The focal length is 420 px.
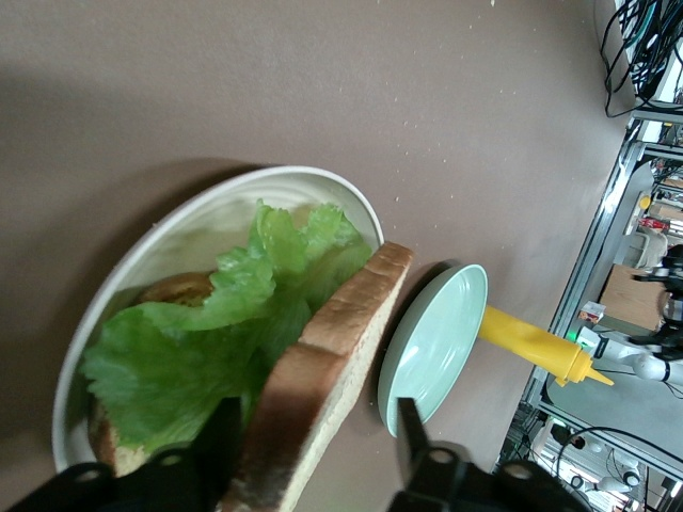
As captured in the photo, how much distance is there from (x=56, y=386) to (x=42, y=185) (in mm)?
82

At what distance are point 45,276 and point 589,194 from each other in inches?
46.08

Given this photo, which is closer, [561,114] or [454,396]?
[561,114]

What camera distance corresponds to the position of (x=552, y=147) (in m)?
0.62

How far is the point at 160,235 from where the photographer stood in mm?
150

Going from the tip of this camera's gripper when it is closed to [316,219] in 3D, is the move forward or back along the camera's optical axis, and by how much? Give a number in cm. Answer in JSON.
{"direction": "forward", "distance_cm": 5.2}

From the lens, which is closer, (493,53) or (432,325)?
(493,53)

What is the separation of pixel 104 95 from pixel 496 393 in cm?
101.3

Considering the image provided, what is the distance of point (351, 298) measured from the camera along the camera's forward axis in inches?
5.89

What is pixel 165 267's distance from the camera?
17.0 cm

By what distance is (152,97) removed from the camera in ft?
0.51

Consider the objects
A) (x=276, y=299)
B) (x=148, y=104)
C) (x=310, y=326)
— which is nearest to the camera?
(x=310, y=326)

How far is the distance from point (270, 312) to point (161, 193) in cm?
6.8

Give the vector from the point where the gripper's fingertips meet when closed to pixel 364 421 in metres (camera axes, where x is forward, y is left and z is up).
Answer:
(0.255, -0.030, -0.102)

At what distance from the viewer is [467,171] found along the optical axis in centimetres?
40.5

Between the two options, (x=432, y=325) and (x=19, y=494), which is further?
(x=432, y=325)

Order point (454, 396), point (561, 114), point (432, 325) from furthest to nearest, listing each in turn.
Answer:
point (454, 396), point (561, 114), point (432, 325)

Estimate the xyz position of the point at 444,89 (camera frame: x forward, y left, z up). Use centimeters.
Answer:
(31.7, -7.7, 13.2)

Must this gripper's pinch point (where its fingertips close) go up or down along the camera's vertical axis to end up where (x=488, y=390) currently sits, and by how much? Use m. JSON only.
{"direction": "down", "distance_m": 0.216}

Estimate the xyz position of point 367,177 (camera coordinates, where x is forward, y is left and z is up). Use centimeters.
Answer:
(28.0, -1.5, 5.6)

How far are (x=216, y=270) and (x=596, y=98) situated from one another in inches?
31.39

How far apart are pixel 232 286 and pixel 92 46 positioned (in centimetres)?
9.6

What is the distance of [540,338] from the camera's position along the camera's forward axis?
52.0 centimetres

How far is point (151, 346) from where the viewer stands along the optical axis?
15.8 cm

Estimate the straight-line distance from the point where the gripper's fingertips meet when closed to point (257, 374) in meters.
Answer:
0.04

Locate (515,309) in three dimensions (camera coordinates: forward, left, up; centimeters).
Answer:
(81.5, -33.8, -9.7)

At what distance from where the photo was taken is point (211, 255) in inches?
7.38
